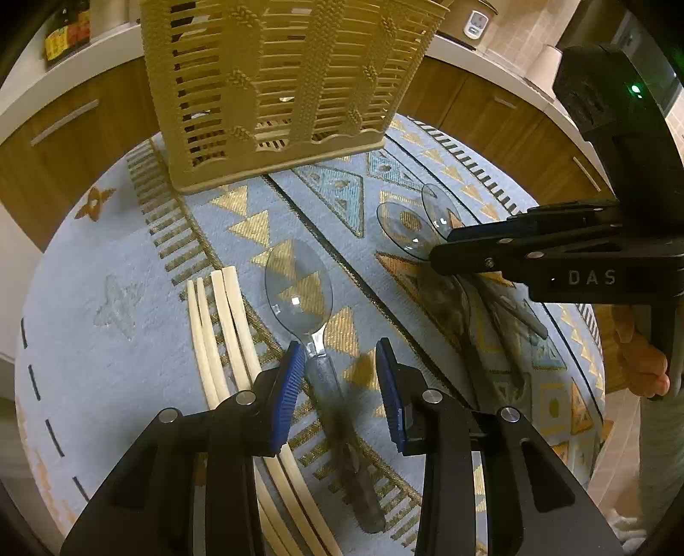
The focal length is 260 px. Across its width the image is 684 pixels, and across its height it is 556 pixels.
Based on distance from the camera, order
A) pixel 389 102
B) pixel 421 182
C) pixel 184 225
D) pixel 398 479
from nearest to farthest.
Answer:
pixel 398 479 < pixel 184 225 < pixel 389 102 < pixel 421 182

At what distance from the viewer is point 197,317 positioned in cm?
12.2

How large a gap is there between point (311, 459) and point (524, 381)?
0.161 metres

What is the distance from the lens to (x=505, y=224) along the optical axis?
0.141 m

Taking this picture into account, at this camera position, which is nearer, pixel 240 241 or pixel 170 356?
pixel 170 356

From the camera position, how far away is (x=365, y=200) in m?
0.184

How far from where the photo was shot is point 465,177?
23.4 cm

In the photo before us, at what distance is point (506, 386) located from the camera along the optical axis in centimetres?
14.9

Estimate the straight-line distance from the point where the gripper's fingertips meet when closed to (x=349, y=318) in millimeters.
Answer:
21

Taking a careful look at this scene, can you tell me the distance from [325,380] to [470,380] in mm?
93

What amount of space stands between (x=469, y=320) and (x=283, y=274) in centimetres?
12.4

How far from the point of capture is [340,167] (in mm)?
193

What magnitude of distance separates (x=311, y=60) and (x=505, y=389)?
0.241 m

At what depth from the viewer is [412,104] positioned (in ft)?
1.530

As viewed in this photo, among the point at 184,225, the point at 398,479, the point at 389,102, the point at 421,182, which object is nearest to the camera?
the point at 398,479

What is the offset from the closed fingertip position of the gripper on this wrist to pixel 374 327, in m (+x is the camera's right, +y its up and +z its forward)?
(0.019, 0.010, 0.015)

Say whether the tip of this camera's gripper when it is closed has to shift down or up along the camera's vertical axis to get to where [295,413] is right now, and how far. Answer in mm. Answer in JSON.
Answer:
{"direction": "down", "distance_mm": 29}

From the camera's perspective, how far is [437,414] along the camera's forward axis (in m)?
0.066

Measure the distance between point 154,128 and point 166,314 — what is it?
350 millimetres

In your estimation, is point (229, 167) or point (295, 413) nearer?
point (295, 413)

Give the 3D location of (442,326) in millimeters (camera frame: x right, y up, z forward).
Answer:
(63, -27, 156)

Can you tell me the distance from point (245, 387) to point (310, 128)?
165 millimetres

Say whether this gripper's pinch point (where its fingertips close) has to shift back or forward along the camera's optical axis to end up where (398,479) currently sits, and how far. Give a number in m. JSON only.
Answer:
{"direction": "back", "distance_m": 0.019}

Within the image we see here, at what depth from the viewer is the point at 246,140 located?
0.142 meters

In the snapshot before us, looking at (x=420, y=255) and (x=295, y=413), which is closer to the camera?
(x=295, y=413)

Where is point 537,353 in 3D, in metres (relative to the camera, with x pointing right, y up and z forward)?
(0.161, -0.058, 0.167)

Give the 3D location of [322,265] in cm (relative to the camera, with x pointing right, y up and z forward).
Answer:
(-1.2, 1.1, 15.4)
